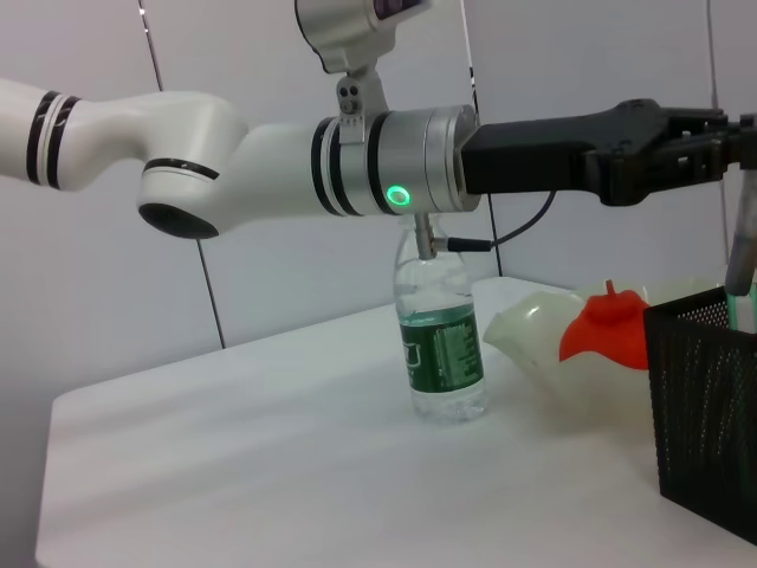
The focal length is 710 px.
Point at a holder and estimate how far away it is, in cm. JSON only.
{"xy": [711, 404], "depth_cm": 35.5}
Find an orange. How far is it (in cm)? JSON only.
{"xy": [602, 329], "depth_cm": 54.5}
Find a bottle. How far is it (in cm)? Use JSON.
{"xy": [440, 344], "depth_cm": 53.2}
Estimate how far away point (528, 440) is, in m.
0.506
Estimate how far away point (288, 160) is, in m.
0.426
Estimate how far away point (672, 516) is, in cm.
39.0
